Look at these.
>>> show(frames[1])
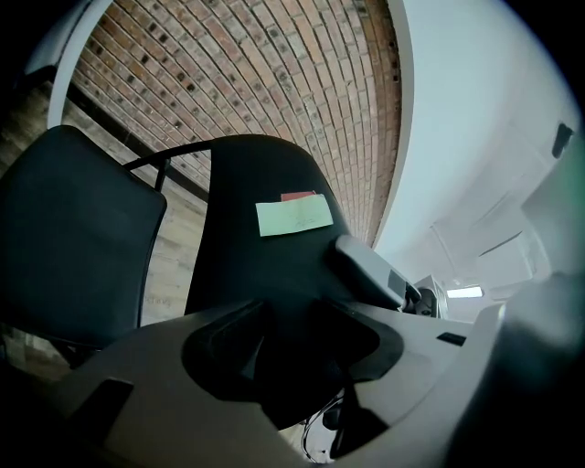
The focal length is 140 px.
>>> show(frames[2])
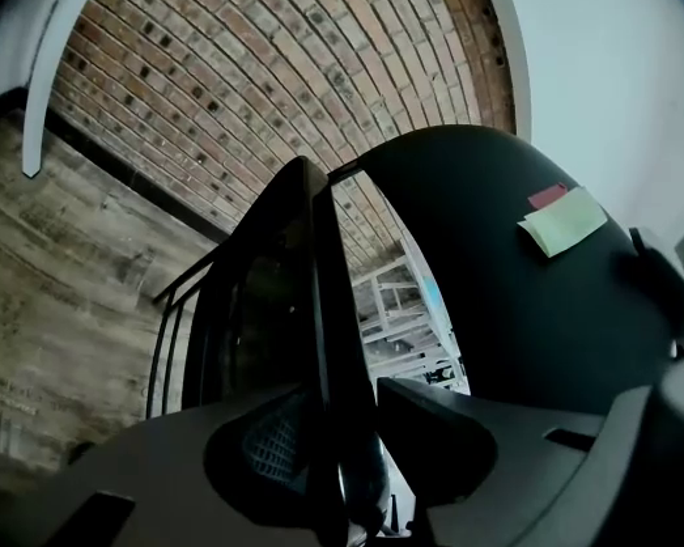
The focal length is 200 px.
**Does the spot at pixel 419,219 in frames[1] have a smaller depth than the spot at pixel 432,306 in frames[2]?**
nope

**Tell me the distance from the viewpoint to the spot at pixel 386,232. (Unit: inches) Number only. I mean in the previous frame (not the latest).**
68.1

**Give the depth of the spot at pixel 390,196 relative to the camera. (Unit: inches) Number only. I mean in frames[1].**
44.4

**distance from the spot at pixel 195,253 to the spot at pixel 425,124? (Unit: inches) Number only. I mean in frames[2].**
40.8

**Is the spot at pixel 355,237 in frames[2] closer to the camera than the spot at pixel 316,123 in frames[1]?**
nope

